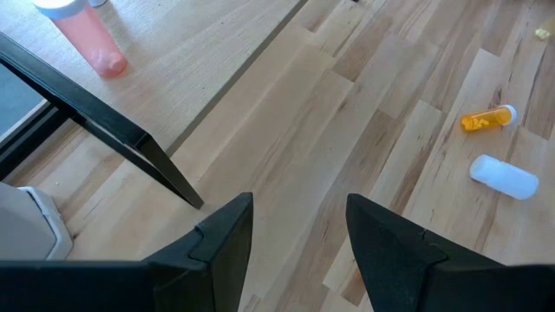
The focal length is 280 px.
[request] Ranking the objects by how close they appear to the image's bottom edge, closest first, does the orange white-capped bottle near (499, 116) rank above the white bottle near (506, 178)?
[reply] no
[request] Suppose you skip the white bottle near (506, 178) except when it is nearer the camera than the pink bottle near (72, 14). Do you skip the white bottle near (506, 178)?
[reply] yes
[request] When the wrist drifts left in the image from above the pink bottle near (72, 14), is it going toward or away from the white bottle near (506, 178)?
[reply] away from
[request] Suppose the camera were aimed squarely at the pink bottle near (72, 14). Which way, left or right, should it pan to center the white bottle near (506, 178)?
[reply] right
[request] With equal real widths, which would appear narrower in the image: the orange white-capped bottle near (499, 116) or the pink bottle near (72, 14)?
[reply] the orange white-capped bottle
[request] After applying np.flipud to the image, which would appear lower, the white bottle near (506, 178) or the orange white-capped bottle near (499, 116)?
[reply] the orange white-capped bottle
